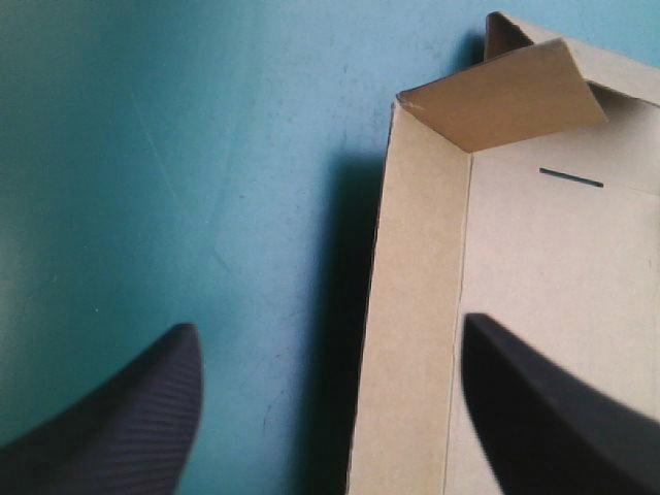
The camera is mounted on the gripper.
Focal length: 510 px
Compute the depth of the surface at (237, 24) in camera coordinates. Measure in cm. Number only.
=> 31.7
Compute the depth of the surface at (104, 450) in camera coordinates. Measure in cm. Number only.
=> 7.2
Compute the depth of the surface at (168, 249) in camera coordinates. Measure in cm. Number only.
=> 28.8
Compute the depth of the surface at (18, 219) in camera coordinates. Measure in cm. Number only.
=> 26.8
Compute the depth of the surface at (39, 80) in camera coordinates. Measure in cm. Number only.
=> 28.0
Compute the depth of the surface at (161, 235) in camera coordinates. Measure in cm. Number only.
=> 28.8
